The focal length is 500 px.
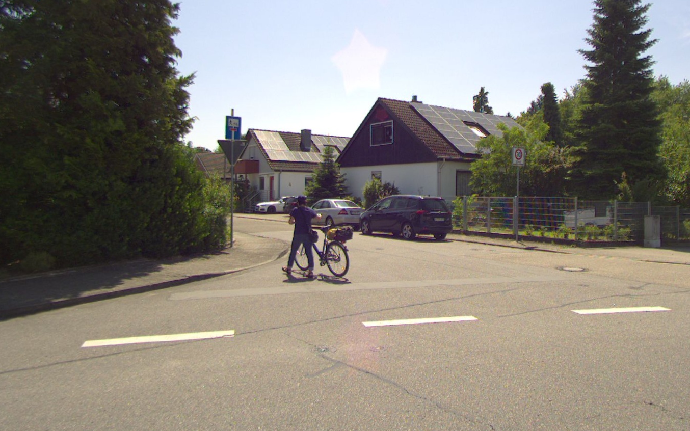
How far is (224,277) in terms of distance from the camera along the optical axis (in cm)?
923

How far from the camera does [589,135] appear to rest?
885 inches

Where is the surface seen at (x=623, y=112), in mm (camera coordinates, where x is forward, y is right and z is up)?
(22498, 13074, 4614)

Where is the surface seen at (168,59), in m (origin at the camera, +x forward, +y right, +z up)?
(11.16, -3.84, 3.29)

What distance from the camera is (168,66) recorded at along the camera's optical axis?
11.4m

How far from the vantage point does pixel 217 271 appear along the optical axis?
9944mm

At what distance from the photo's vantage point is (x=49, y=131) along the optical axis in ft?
32.2

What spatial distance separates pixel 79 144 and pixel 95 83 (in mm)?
1162

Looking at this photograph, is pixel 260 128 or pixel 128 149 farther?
pixel 260 128

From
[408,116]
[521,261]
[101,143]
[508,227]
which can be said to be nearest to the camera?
[101,143]

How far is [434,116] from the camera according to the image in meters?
30.2

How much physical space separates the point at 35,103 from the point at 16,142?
3.07ft

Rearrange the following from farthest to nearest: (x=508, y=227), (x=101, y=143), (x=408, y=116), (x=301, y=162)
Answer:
(x=301, y=162)
(x=408, y=116)
(x=508, y=227)
(x=101, y=143)

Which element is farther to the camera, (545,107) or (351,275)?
(545,107)

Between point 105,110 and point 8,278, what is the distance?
327cm

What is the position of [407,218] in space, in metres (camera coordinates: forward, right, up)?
(18.62, 2.36, -0.11)

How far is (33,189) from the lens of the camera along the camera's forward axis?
9856 millimetres

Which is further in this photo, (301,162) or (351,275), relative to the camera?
(301,162)

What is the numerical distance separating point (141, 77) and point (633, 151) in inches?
798

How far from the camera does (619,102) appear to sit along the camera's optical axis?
21163 mm

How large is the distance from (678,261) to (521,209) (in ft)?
42.0

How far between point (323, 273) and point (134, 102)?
490 cm

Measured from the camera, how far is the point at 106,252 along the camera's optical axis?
982cm
